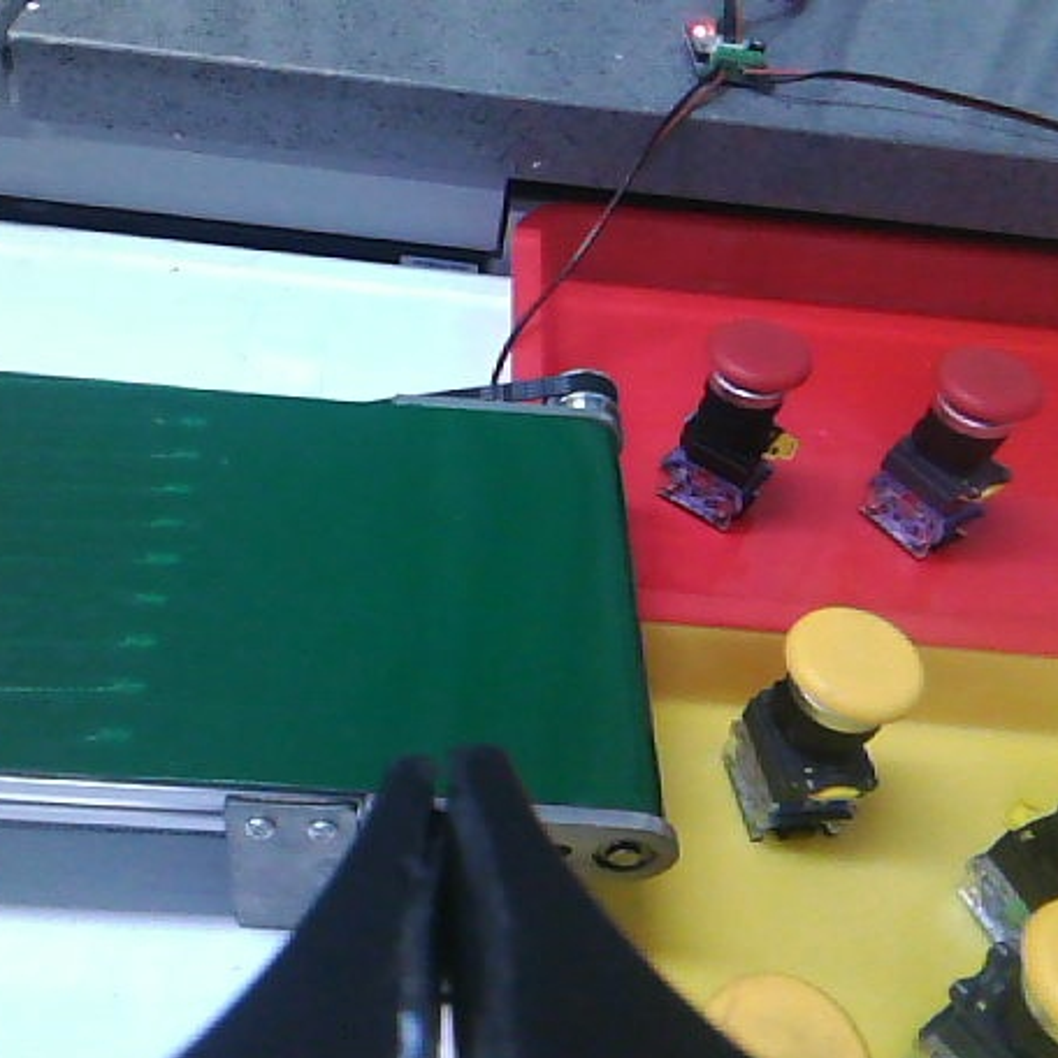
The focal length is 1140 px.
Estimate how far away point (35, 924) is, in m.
0.325
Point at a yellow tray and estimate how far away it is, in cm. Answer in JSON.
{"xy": [857, 915], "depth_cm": 34.6}
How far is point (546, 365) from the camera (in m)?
0.477
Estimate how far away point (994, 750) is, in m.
0.391
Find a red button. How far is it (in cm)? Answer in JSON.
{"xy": [759, 358], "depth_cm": 40.5}
